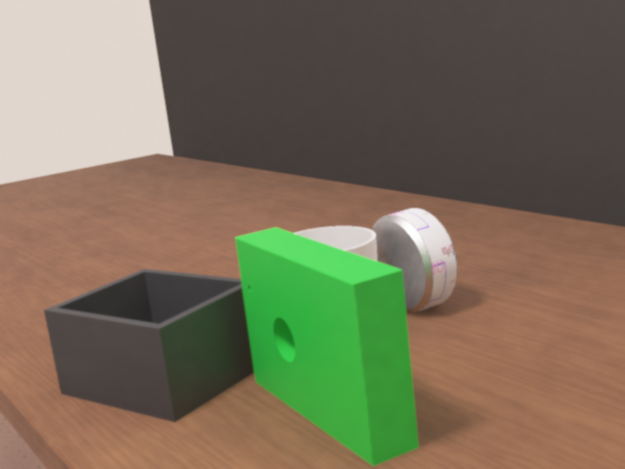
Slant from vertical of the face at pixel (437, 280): 11°
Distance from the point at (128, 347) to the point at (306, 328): 13.5 centimetres
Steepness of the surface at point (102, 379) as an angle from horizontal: 90°
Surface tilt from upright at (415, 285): 0°
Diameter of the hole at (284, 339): 3.0 centimetres
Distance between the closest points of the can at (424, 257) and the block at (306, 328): 12.7 centimetres
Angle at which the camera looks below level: 14°
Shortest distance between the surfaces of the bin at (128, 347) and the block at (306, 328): 1.2 centimetres
